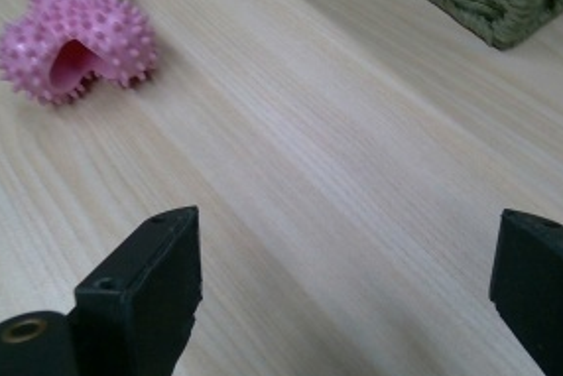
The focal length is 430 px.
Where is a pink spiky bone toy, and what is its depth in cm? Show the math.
Pixel: (79, 38)
Endpoints: (2, 34), (152, 34)
Span in the image = 152 − 2 = 150 px
Physical span ≈ 5.2 cm
Depth = focal length × physical span / span in the image = 430 × 5.2 / 150 = 14.9 cm
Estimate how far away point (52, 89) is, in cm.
16.0
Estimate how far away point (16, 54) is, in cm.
15.1
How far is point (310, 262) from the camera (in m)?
0.143
